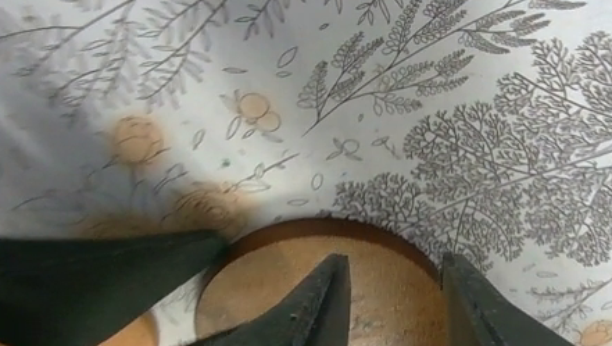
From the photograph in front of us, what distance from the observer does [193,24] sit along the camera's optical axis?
197mm

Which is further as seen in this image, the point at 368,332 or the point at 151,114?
the point at 368,332

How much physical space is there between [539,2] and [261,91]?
0.313ft

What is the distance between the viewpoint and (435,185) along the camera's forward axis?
0.739ft

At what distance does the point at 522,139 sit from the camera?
211mm

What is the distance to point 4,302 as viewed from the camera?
20.0cm

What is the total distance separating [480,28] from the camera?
18.9 cm

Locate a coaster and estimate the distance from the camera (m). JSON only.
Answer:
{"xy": [380, 289], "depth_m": 0.245}

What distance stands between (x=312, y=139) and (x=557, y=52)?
89mm

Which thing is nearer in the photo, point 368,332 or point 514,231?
point 514,231

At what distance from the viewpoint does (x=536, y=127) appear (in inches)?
8.18

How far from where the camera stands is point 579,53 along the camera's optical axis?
191 millimetres

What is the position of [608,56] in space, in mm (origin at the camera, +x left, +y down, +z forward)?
(-102, -40, 191)

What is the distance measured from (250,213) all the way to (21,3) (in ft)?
0.333

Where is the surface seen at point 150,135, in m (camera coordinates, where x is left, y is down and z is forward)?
(0.053, -0.013, 0.221)

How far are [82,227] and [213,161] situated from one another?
0.062 metres

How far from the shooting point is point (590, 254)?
0.240m

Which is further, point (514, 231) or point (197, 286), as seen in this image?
point (197, 286)
